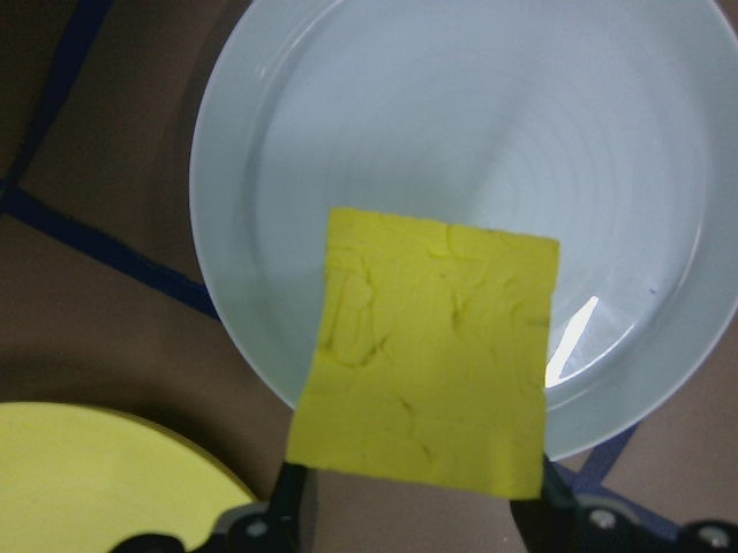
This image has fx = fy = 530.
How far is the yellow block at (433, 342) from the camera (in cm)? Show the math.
True size ≈ 5.6 cm
Edges: (412, 480), (451, 225)
Size in pixels = √((451 − 412)² + (480 − 225)²) = 258 px
Distance from the camera = focal length × true size ÷ size in pixels = 530 × 5.6 ÷ 258 = 11.5 cm
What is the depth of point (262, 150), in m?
0.18
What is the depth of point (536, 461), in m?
0.12
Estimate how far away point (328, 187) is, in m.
0.18
